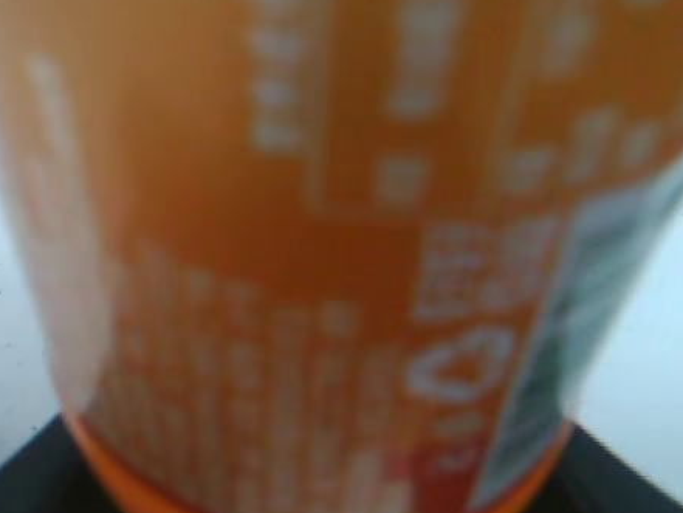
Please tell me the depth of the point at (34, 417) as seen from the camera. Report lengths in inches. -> It's 7.4 in away.
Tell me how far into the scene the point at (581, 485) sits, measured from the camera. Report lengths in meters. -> Approximately 0.089 m.
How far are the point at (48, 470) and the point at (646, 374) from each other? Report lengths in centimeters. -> I get 16.5 cm.
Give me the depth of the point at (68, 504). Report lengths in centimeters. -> I'd say 8.6 cm.
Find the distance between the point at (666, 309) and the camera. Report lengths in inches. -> It's 8.8 in away.
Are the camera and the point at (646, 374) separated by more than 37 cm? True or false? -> False.
